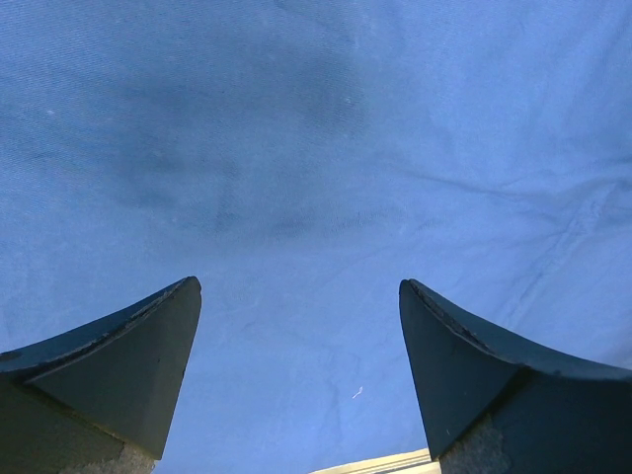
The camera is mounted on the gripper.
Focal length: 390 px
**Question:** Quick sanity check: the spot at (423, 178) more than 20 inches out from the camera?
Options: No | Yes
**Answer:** No

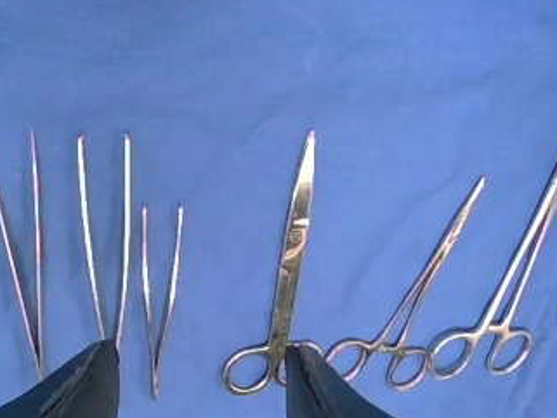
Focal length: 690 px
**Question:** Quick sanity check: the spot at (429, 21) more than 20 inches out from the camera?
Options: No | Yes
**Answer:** No

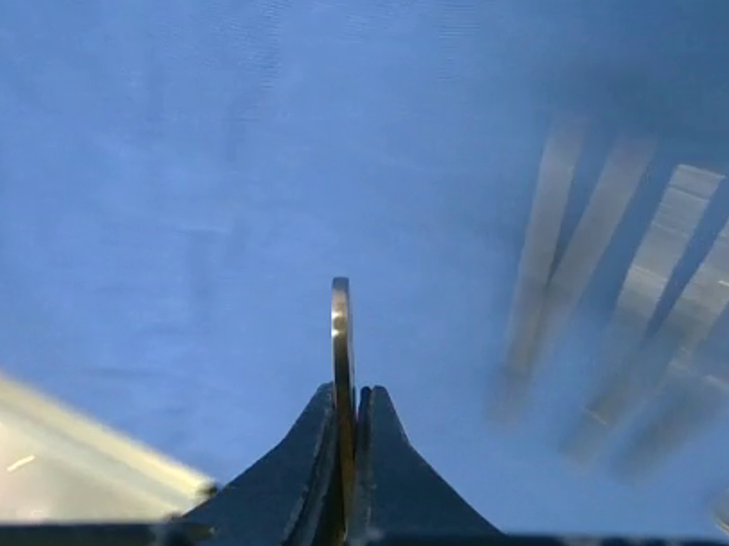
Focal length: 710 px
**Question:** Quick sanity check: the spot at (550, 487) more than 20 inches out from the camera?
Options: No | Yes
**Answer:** No

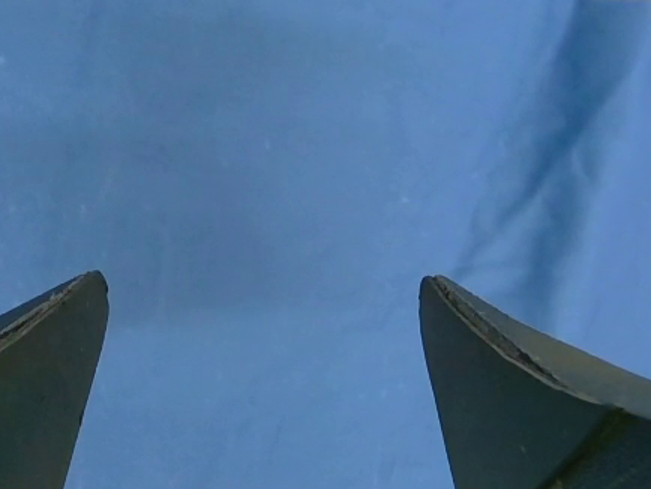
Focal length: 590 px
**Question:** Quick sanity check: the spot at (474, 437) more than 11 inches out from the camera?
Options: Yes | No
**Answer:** No

